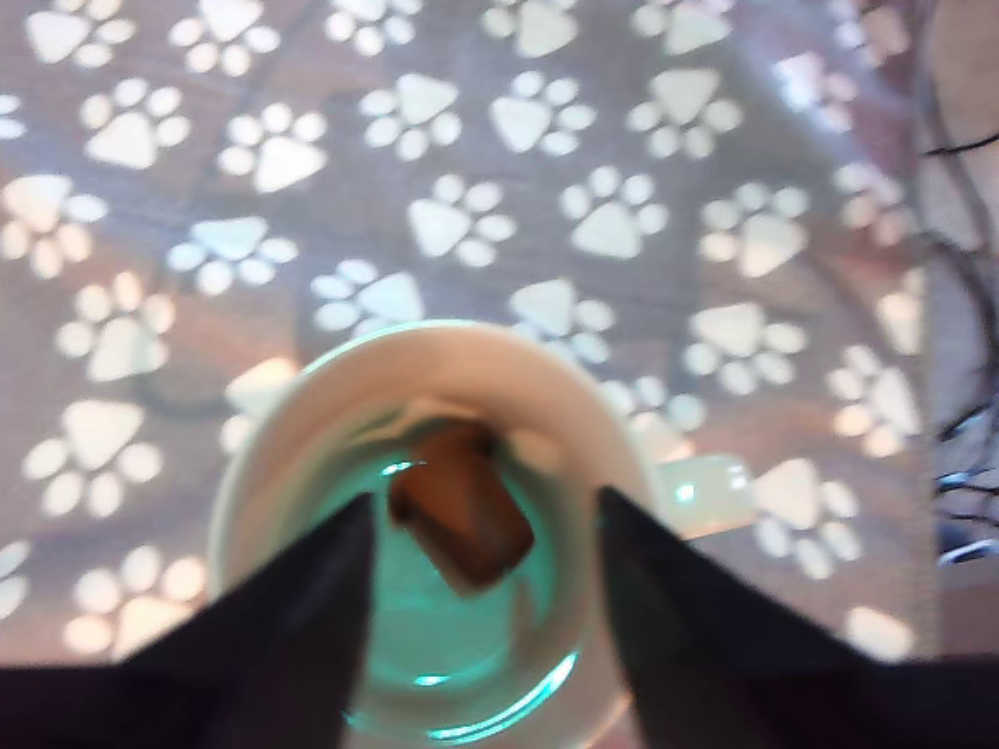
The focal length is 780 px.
Suppose the brown coffee capsule @ column 461, row 501 got nudged directly toward the coffee cup. Would it move to the right or left in the image?

left

Starting above the brown coffee capsule @ column 461, row 501, does the gripper need to move right in the image to reach the coffee cup?

no

